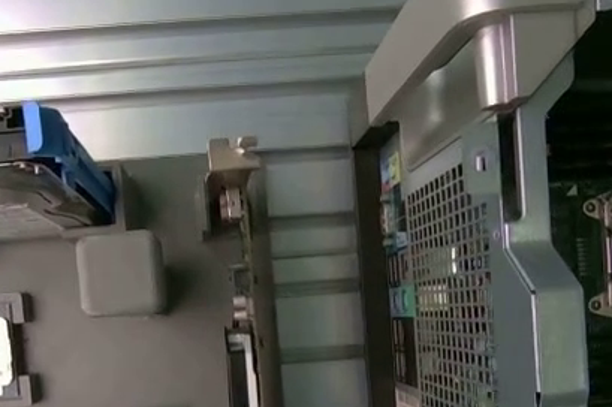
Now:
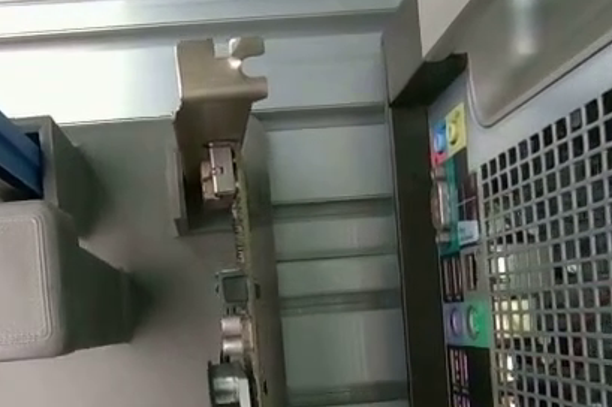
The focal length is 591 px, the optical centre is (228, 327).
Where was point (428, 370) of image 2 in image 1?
[378, 334]
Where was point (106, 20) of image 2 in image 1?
[150, 83]
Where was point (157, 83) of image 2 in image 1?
[187, 128]
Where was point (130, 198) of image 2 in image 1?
[168, 212]
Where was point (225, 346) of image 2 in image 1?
[235, 315]
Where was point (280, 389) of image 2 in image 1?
[274, 349]
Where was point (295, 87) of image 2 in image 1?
[286, 132]
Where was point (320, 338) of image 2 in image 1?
[304, 313]
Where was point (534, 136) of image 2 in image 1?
[431, 182]
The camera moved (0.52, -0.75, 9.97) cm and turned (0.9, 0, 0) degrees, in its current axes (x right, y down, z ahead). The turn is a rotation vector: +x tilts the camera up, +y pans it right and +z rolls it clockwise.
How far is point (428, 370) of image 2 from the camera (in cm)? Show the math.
In image 1: (378, 334)
Lens distortion: small
Without the rotation = (378, 334) rotated by (-0.9, 0, 0) degrees = (378, 343)
Parallax in x = 378 - 428 = -50 px
Pixels from centre = 378 - 228 = 150 px
Depth = (focal length * move right - pixels from centre * move ahead) / parallax = (591 * 0.52 - 150 * 9.97) / (-50) = (307.32 - 1495.5) / (-50) = -1188.18 / (-50) = 23.8 cm
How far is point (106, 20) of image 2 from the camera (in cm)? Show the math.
In image 1: (150, 83)
Lens distortion: small
Without the rotation = (150, 83) rotated by (-0.9, 0, 0) degrees = (150, 94)
Parallax in y = 94 - 20 = 74 px
Pixels from centre = 94 - 327 = -233 px
Depth = (focal length * move down - pixels from centre * move ahead) / parallax = (591 * (-0.75) - (-233) * 9.97) / 74 = (-443.25 - (-2323.01)) / 74 = 1879.76 / 74 = 25.4 cm
